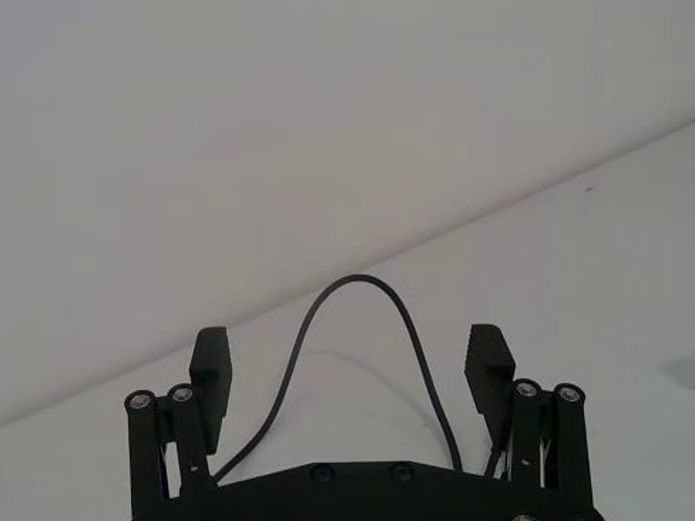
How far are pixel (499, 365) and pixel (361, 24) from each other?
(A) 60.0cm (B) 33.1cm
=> B
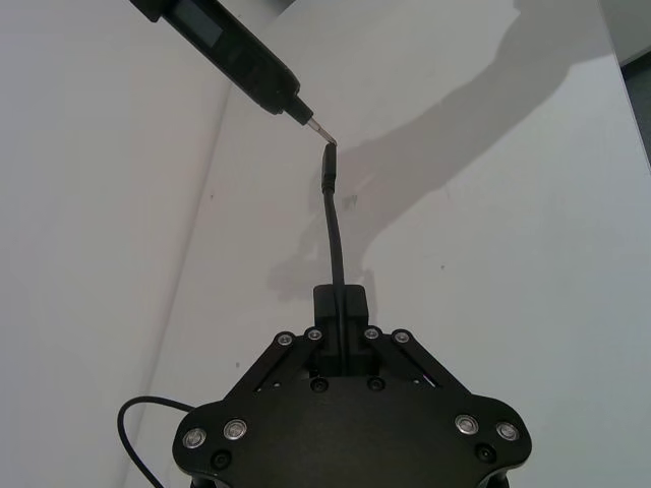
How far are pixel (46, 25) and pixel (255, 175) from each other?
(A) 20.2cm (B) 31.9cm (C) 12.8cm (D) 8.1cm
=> B
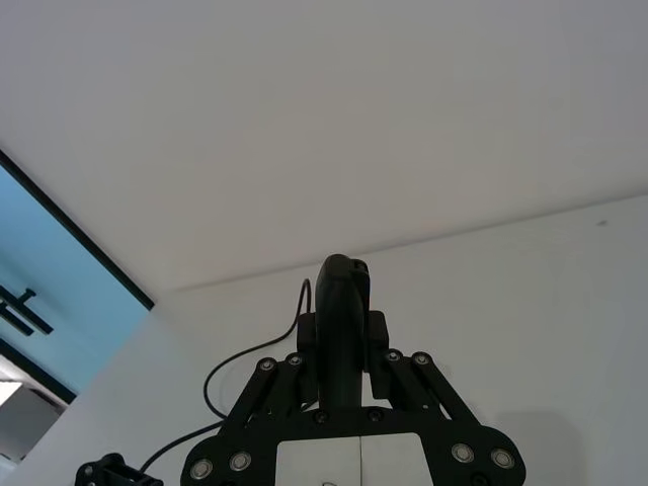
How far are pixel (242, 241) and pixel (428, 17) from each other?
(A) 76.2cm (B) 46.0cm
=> B
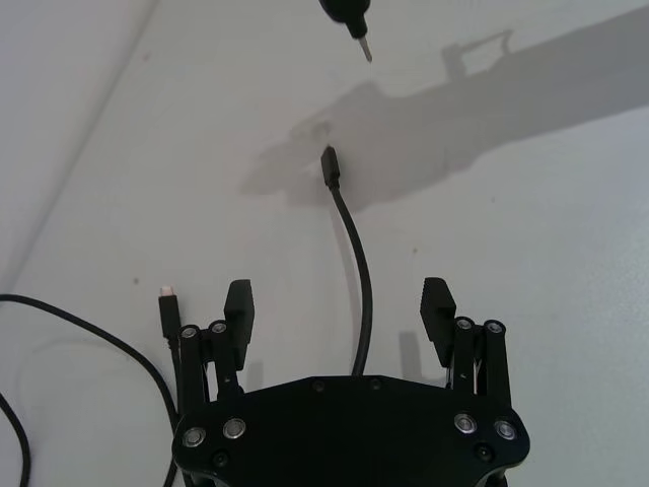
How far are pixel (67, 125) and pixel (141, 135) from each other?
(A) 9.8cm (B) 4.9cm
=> A
